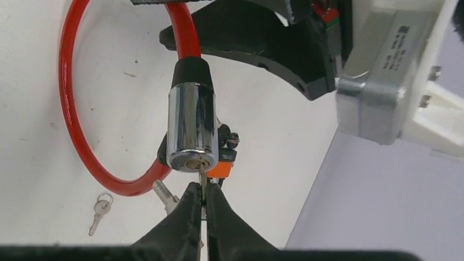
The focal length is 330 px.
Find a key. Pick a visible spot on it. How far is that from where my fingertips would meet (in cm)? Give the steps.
Where the fingertips would meet: at (204, 190), depth ~ 14.9 cm
Key: at (102, 206), depth ~ 38.0 cm
Ahead = object depth - fingertip depth = 38.0 - 14.9 = 23.1 cm
Right of the fingertips ~ -12.1 cm
Down from the fingertips ~ 4.6 cm
Straight-line distance = sqrt(ahead**2 + right**2 + down**2) = sqrt(23.1**2 + (-12.1)**2 + 4.6**2) = 26.5 cm
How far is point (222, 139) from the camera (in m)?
0.465
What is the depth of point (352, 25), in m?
0.153
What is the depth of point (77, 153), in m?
0.346
